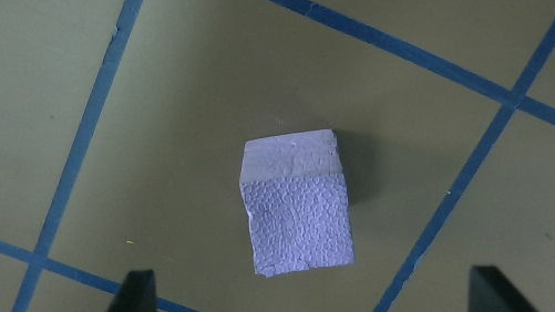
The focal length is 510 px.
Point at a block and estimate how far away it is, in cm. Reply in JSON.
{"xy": [296, 204], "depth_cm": 27.2}
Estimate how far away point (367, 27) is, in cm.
30.8
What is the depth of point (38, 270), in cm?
36.0
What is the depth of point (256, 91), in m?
0.320
